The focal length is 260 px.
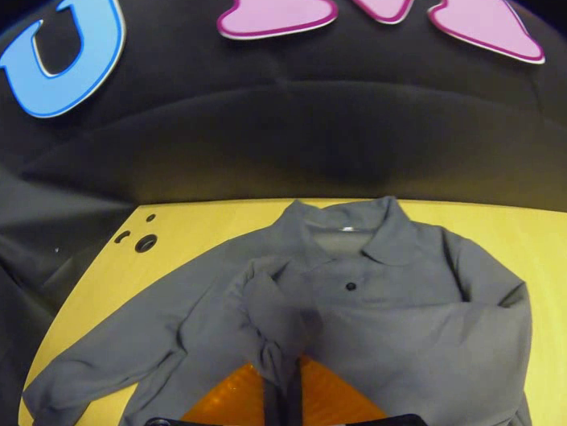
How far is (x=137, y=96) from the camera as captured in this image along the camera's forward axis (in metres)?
0.267

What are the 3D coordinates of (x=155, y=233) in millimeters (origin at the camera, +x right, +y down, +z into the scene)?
(-266, 43, 491)

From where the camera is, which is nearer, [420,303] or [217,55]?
[217,55]

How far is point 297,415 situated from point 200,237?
41.6 cm

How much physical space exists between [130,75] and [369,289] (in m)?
0.429

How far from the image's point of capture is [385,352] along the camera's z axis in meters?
0.214

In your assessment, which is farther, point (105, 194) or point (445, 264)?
point (105, 194)

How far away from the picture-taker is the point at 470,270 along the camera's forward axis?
263 millimetres

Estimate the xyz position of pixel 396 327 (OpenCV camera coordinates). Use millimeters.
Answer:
(126, 136, 236)

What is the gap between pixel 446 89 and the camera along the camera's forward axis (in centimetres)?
22.2

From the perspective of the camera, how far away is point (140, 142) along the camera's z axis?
35.1 cm

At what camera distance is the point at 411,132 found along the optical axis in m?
0.292

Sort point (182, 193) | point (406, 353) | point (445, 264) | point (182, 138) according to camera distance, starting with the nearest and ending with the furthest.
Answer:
point (406, 353) < point (445, 264) < point (182, 138) < point (182, 193)

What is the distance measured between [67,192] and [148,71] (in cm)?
45.5

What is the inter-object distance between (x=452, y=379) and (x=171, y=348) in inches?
12.78

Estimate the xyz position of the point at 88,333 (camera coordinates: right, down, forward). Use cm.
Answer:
(-32.2, 21.0, 28.6)

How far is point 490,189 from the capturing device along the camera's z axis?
1.135ft

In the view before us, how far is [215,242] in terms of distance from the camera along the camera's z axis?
43.3cm

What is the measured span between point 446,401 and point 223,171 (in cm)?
46.9

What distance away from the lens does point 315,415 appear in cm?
6.9

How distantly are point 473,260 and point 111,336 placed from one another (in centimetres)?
53.3

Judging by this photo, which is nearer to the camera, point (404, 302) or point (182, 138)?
point (404, 302)

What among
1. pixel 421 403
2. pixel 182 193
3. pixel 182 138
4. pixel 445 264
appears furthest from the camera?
pixel 182 193
